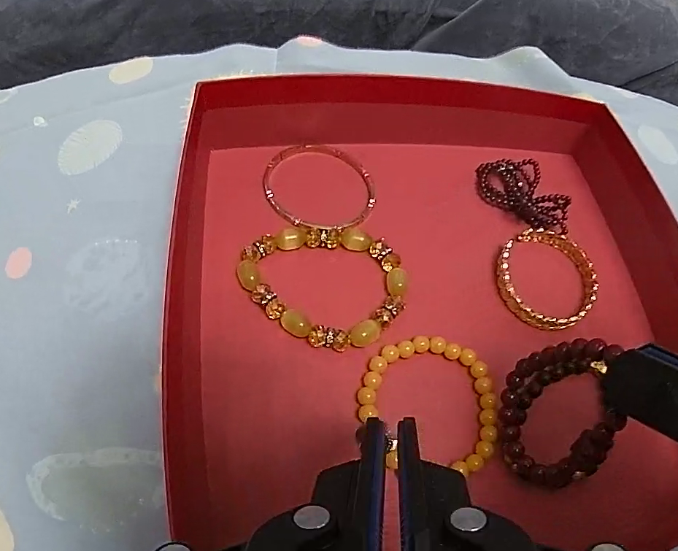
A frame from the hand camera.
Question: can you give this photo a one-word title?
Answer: bracelets

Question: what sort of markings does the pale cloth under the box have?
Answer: scattered blobs and little star shapes

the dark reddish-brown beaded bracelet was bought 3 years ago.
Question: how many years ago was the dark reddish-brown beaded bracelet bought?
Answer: it was bought 3 years ago.

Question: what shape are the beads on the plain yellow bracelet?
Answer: they're round, like little balls.

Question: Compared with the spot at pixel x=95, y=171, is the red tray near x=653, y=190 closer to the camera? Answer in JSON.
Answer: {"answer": true}

